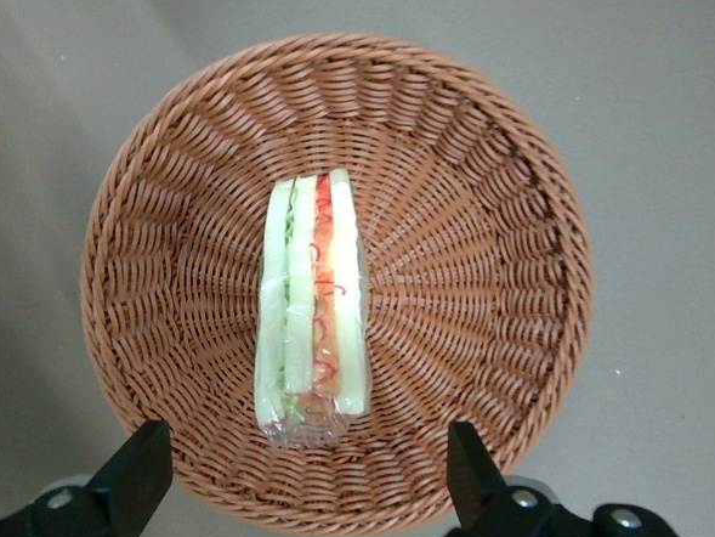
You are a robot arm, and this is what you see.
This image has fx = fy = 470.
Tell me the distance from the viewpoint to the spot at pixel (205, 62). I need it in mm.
302 mm
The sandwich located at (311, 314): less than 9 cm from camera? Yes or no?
no
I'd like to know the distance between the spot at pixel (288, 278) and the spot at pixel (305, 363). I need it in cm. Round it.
5 cm
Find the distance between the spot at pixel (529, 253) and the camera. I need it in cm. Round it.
29 cm
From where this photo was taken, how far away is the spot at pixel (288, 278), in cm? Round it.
24 cm
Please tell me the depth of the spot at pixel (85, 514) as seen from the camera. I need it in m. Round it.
0.10 m
